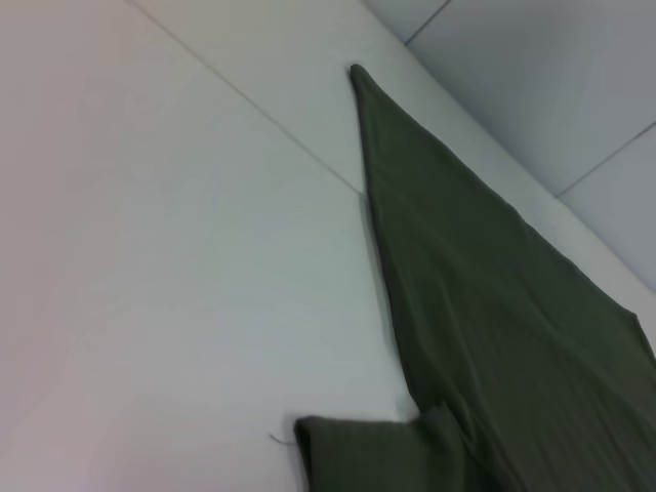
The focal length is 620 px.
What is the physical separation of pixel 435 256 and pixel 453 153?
0.239 meters

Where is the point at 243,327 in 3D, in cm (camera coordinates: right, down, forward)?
(-3.0, 3.1, 24.6)

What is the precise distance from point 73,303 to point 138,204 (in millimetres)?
64

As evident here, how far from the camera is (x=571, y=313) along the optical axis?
24.39 inches

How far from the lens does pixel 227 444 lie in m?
0.201

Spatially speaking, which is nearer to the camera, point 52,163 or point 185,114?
point 52,163

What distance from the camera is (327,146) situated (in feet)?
1.456

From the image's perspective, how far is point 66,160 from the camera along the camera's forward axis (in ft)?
0.767

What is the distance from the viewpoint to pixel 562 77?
37.33 inches

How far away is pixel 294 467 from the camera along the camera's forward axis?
8.50 inches

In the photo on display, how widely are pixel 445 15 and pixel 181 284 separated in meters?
0.801

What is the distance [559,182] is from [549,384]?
67.2cm

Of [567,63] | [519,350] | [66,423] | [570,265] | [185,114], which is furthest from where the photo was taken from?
[567,63]

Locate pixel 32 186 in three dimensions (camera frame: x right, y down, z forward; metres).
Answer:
(-0.098, -0.022, 0.213)

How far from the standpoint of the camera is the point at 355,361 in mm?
286

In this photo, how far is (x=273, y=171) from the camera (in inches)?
14.01

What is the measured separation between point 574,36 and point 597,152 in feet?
0.646

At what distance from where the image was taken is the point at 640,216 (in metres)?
1.080

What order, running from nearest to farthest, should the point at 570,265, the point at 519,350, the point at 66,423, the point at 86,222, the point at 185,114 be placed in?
the point at 66,423
the point at 86,222
the point at 185,114
the point at 519,350
the point at 570,265

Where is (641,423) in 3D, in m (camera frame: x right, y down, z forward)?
(0.276, 0.150, 0.544)

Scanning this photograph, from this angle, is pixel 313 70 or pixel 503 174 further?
pixel 503 174

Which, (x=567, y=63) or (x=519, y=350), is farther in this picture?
(x=567, y=63)

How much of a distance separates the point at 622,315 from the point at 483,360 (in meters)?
0.481
